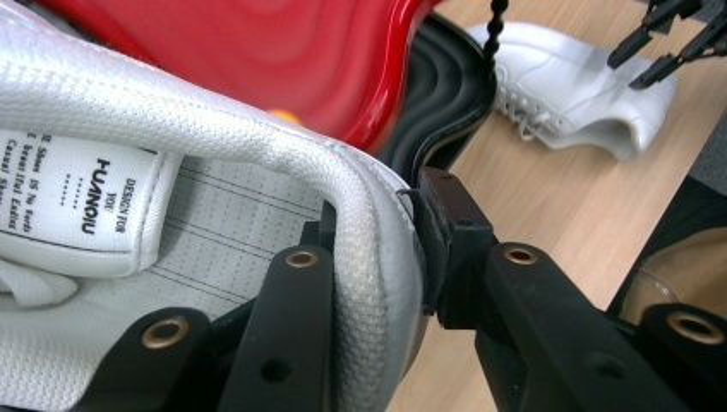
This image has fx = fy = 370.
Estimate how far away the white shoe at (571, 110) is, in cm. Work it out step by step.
True size ≈ 12.0 cm
Endpoints: (559, 148), (592, 47)
Apparent size = √((592 − 559)² + (148 − 47)²) = 106 px
Distance = focal length × true size / apparent size = 370 × 12.0 / 106 = 41.9 cm
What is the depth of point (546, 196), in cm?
48.3
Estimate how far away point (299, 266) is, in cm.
7.4
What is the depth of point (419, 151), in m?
0.42
